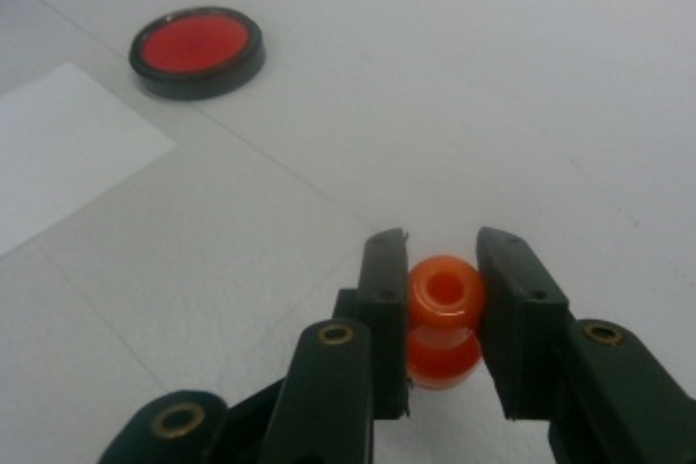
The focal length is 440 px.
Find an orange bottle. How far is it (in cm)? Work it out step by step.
Pixel: (447, 286)
Opposite edges: (443, 389), (447, 256)
Span in pixels = sqrt((447 - 443)**2 + (389 - 256)**2) = 133 px
Actual span ~ 3.0 cm
Depth = focal length * actual span / span in pixels = 440 * 3.0 / 133 = 9.9 cm
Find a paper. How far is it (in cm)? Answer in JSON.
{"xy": [65, 141], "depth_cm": 20.9}
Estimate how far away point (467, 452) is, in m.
0.132
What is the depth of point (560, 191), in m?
0.190
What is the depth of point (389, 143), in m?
0.207
